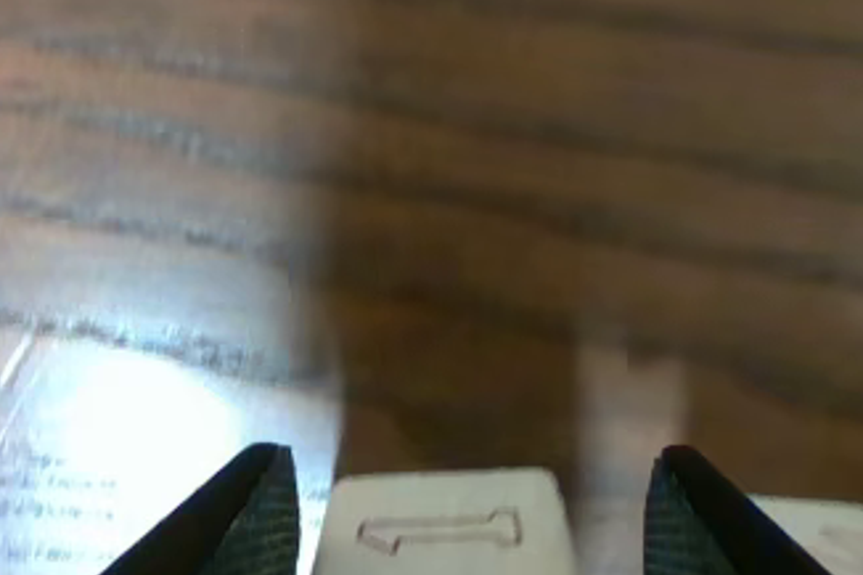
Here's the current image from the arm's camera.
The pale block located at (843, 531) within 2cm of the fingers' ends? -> No
